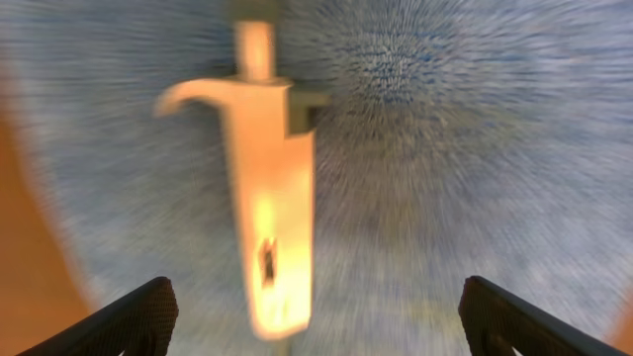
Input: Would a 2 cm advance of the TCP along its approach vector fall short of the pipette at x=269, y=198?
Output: Yes.
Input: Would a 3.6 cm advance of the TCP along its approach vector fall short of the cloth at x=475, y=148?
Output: Yes.
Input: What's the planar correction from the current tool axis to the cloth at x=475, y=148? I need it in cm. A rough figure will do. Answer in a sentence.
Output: In the gripper's frame, pointing the fingers straight at the cloth at x=475, y=148 calls for a shift of 6 cm to the right and 3 cm up.
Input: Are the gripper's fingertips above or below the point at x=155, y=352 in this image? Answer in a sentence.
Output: The gripper's fingertips appear above the point at x=155, y=352 in the image.
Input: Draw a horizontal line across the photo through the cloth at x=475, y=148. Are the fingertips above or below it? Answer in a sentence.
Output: In the photo, the fingertips are below the cloth at x=475, y=148.
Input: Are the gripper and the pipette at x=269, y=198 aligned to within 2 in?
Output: Yes.
